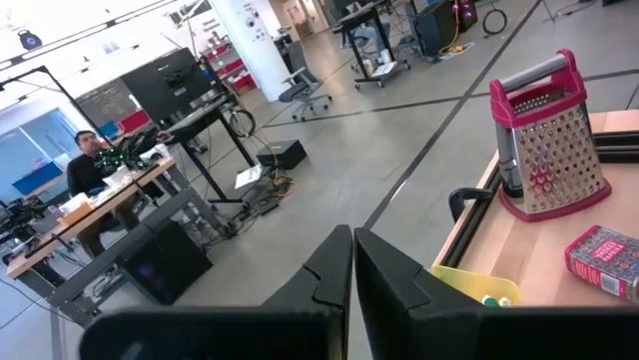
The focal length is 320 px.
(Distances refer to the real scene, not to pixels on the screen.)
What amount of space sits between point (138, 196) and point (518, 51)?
12.387 feet

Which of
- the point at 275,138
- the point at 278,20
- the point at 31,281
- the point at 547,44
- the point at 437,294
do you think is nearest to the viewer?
the point at 437,294

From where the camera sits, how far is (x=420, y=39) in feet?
13.52

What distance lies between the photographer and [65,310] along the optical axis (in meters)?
2.31

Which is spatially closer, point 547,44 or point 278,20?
point 547,44

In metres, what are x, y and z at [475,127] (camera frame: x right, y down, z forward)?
(1.188, -0.430, 2.493)

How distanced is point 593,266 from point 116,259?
2.77 metres

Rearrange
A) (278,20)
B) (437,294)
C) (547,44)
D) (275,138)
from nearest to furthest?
(437,294) → (547,44) → (275,138) → (278,20)

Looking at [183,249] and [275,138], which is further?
[275,138]

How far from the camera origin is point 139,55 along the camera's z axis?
4.79 metres

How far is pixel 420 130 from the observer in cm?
286.3

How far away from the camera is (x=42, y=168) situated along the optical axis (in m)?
4.29

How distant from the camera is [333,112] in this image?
4364mm

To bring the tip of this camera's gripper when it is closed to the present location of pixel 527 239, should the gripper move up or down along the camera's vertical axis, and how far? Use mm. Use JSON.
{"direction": "down", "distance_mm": 73}

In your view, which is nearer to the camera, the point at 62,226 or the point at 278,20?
the point at 62,226

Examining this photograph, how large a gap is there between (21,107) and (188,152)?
281.5cm

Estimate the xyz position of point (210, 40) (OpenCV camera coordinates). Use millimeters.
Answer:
(-1832, -2324, 5243)

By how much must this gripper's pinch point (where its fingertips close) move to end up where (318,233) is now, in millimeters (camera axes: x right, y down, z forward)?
(-42, 344, 2226)

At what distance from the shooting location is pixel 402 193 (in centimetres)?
225.3

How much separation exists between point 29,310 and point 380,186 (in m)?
3.92

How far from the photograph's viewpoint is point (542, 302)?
1.427ft

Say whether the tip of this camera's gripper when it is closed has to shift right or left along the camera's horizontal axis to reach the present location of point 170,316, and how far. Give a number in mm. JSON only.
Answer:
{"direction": "left", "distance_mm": 27}

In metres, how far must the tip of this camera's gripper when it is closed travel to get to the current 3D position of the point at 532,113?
0.49

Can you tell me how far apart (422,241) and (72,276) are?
2.44 m

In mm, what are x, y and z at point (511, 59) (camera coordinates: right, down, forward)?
(1856, -1210, 3140)

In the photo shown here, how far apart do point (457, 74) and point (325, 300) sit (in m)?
3.86

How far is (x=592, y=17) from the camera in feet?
9.96
